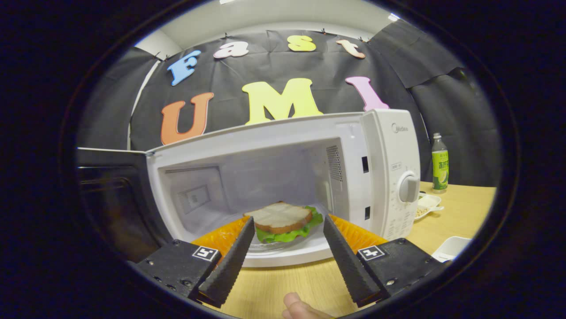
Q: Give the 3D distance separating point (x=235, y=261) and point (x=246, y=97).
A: 683 mm
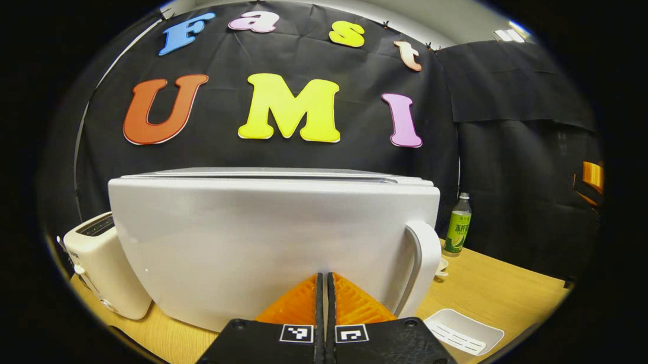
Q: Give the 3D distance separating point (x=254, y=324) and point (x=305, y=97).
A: 681 mm
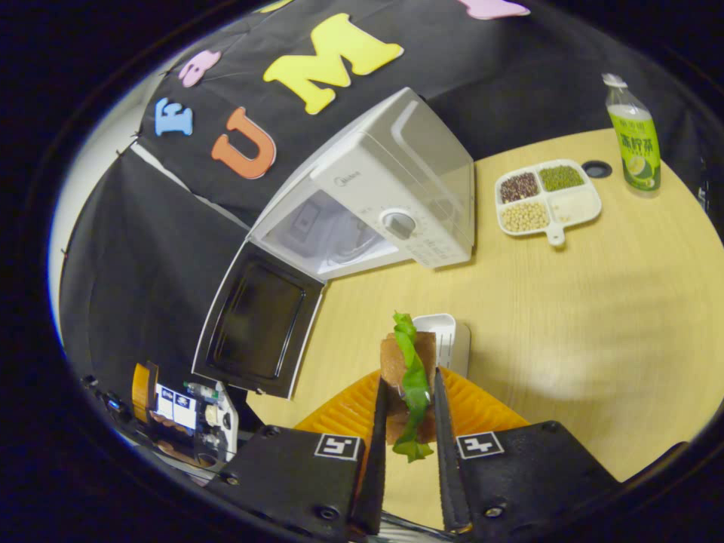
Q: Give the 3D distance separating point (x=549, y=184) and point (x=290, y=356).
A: 675 mm
